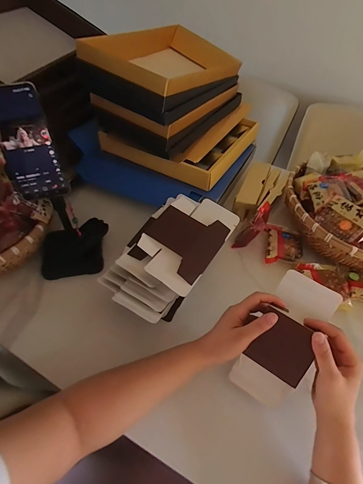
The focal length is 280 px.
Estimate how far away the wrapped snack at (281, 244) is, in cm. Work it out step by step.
Edges: (268, 224), (268, 264)
Physical span: about 9.1 cm
Apparent span = 264 - 224 = 40 px
Distance from the camera = focal length * physical span / apparent span = 280 * 9.1 / 40 = 63.7 cm
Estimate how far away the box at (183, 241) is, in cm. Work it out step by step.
Edges: (209, 199), (153, 277)
Physical span: about 17.9 cm
Apparent span = sqrt((209 - 153)^2 + (277 - 199)^2) = 96 px
Distance from the camera = focal length * physical span / apparent span = 280 * 17.9 / 96 = 52.2 cm
